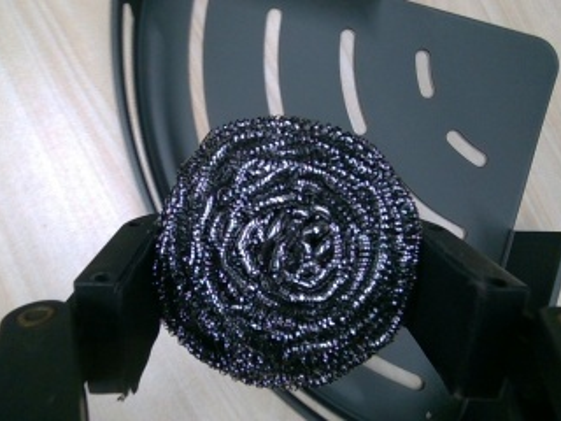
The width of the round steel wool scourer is 47 mm.
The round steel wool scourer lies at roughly 64 mm from the camera.
